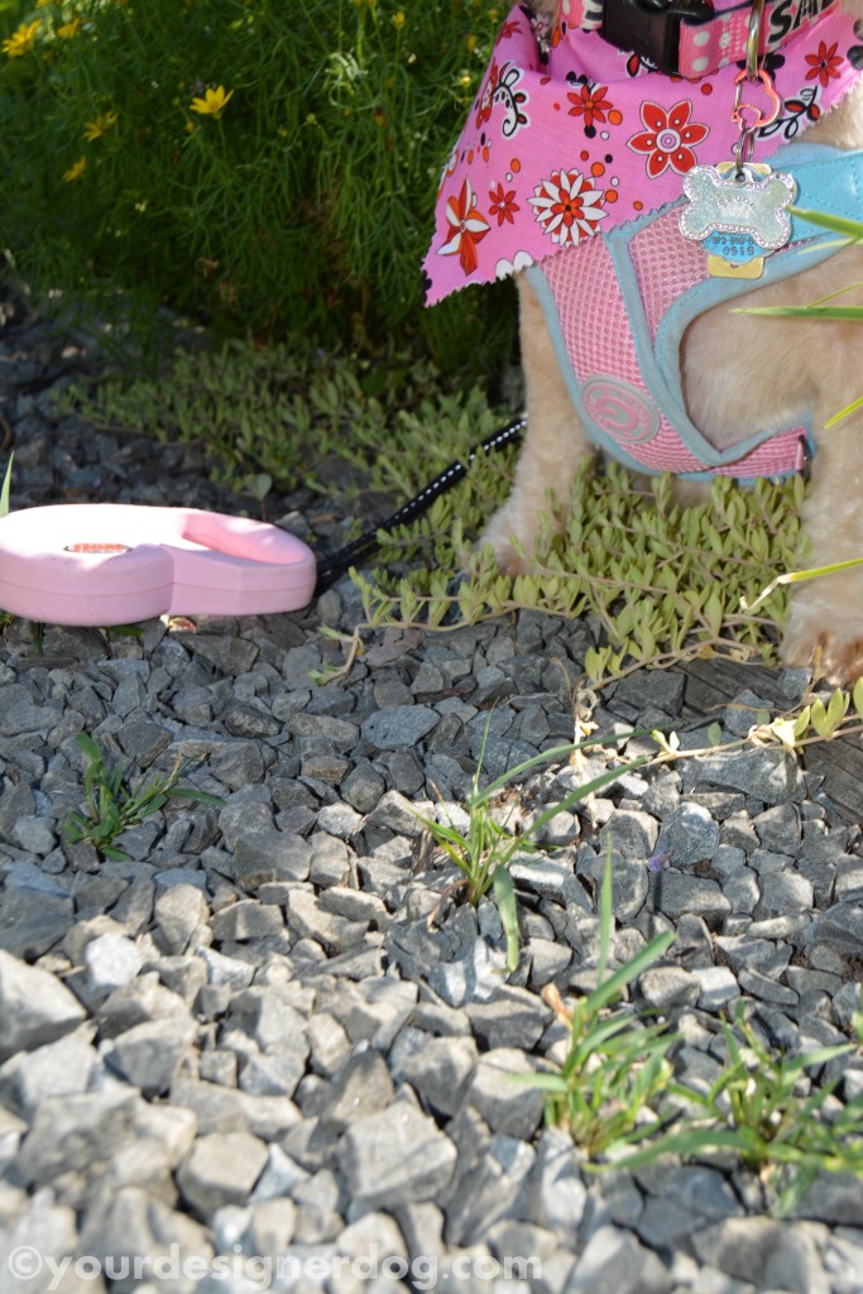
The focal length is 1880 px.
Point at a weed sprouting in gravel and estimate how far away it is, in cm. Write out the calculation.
Location: (121, 800)
Edge pixels: (68, 815), (217, 796)
Size in pixels = sqrt((217 - 68)^2 + (815 - 796)^2) = 150 px
True size ≈ 5.6 cm
Depth = focal length * true size / size in pixels = 1880 * 5.6 / 150 = 70.2 cm
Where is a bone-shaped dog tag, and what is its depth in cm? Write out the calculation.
Location: (738, 215)
Edge pixels: (732, 277), (744, 163)
Size in pixels = sqrt((744 - 732)^2 + (277 - 163)^2) = 115 px
True size ≈ 4.4 cm
Depth = focal length * true size / size in pixels = 1880 * 4.4 / 115 = 71.9 cm
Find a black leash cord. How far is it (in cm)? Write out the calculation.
Location: (413, 507)
Edge pixels: (315, 588), (525, 420)
Size in pixels = sqrt((525 - 315)^2 + (588 - 420)^2) = 269 px
True size ≈ 12.7 cm
Depth = focal length * true size / size in pixels = 1880 * 12.7 / 269 = 88.8 cm
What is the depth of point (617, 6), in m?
0.726
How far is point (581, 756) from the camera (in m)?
0.731
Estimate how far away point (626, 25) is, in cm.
72.5
